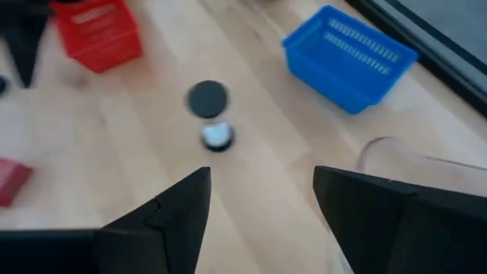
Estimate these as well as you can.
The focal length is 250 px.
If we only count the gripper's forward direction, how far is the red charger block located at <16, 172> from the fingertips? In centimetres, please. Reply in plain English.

The red charger block located at <16, 172> lies ahead of the gripper tips, along the gripper axis, by 18.3 centimetres.

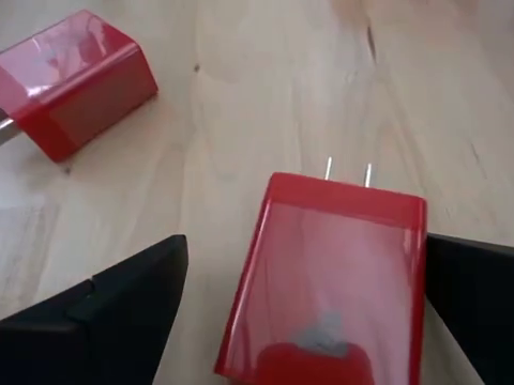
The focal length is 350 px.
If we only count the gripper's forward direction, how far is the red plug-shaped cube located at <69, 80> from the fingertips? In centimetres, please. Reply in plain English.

The red plug-shaped cube located at <69, 80> lies ahead of the gripper tips, along the gripper axis, by 4.2 centimetres.

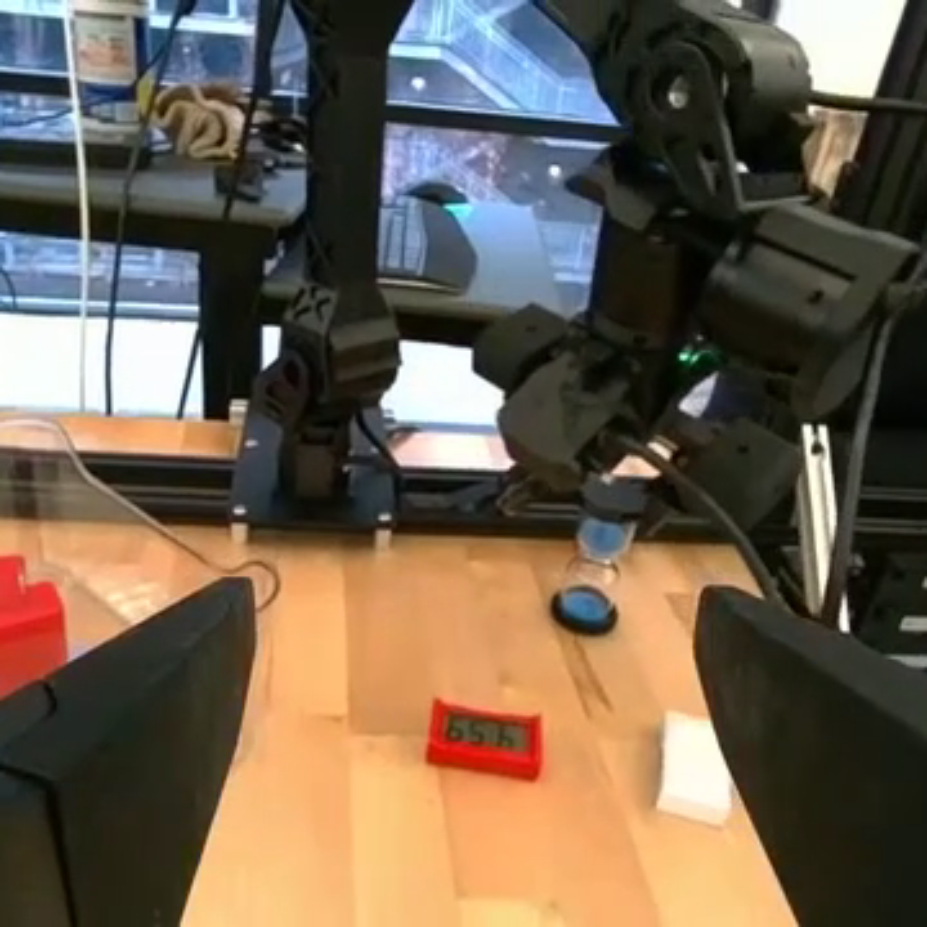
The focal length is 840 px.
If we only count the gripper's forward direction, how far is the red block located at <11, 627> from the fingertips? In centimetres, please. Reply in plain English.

The red block located at <11, 627> lies ahead of the gripper tips, along the gripper axis, by 25.0 centimetres.

